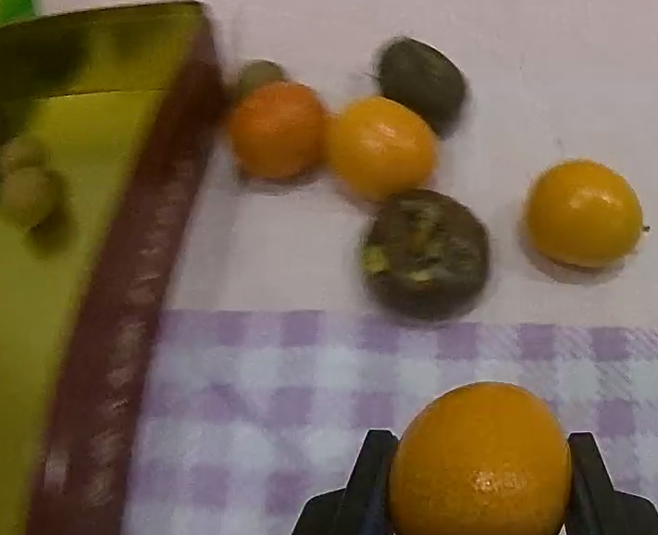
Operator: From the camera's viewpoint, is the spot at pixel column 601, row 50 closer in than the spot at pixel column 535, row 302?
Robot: no
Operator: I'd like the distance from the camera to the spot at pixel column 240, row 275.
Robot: 199 mm
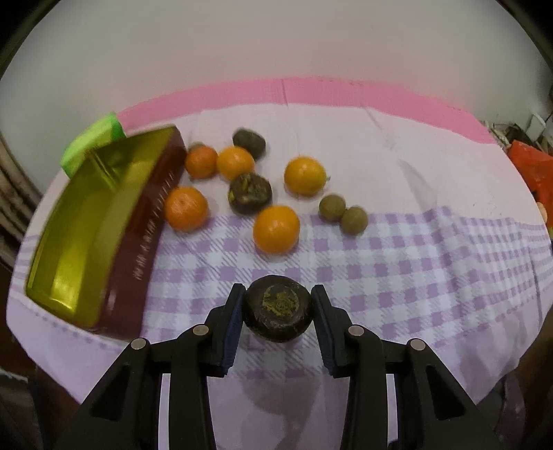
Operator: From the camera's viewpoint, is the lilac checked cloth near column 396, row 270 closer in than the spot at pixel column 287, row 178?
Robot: yes
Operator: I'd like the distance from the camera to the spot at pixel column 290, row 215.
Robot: 169 mm
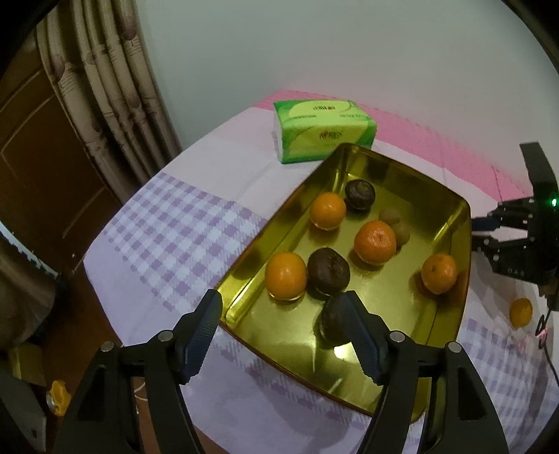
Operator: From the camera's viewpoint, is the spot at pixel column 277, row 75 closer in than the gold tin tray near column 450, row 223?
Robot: no
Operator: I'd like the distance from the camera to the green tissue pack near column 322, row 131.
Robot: 253 mm
